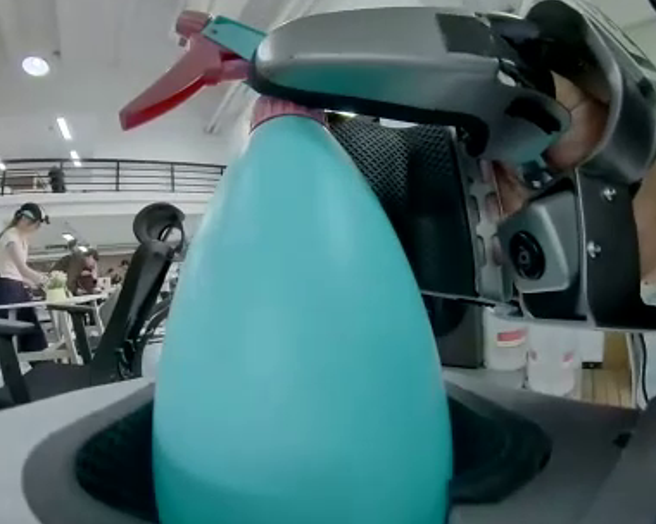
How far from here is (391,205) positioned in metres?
0.115

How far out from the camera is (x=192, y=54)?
0.321 ft

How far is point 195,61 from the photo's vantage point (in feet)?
0.324

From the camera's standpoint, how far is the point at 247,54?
0.318 feet

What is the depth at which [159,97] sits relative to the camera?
0.320ft
